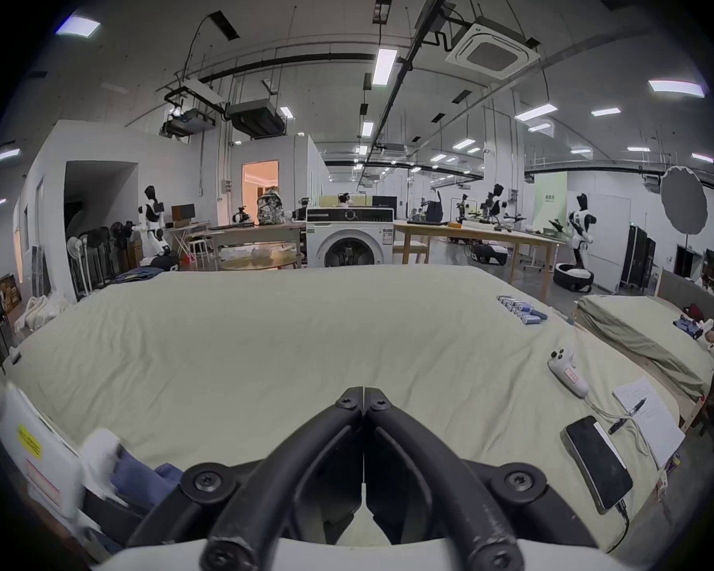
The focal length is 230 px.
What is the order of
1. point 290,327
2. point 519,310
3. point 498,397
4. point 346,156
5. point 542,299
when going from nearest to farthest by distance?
point 498,397 → point 290,327 → point 519,310 → point 542,299 → point 346,156

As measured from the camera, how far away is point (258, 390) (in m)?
0.320

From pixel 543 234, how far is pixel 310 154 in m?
6.414

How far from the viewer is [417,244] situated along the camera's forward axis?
2591mm

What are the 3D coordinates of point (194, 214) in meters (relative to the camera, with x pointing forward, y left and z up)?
(4.647, 4.174, 1.831)

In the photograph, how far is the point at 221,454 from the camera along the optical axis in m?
0.200

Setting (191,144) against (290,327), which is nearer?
(290,327)

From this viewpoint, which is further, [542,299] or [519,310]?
[542,299]

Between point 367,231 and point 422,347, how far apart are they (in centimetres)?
116.6

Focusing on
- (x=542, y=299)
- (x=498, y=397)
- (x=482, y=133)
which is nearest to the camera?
(x=498, y=397)

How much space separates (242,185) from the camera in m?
5.724

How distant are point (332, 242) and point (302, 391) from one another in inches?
50.09

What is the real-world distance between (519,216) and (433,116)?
6.835 m

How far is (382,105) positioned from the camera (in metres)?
6.716

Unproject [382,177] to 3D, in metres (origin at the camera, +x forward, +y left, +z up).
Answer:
(7.797, -0.945, 4.047)

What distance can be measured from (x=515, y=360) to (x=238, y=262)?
79.42 inches

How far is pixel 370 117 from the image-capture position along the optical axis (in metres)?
7.440

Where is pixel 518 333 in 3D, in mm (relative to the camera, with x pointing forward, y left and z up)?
(463, -406, -118)

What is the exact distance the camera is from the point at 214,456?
19.5cm

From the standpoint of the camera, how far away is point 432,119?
24.433ft

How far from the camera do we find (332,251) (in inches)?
61.45

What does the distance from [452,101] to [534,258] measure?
21.706 feet

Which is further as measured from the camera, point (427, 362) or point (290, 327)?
point (290, 327)
